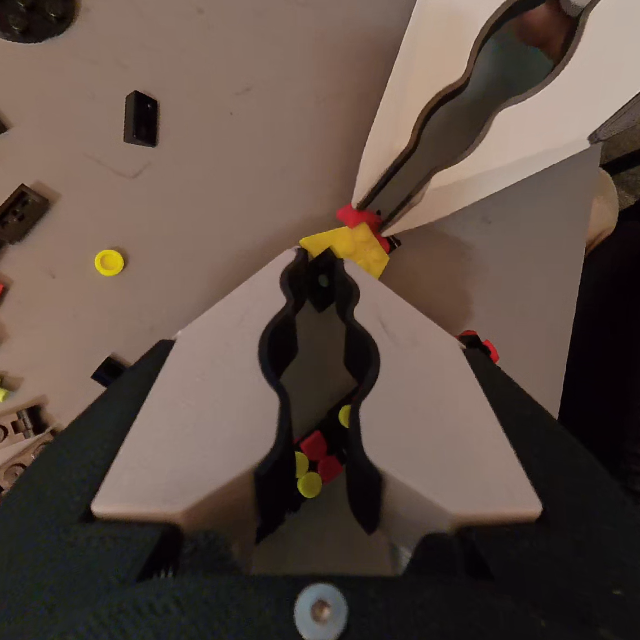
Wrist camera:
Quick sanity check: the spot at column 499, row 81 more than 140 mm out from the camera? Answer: yes
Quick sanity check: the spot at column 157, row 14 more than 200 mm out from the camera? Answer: no
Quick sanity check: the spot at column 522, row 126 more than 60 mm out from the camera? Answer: yes
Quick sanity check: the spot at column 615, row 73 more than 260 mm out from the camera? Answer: no
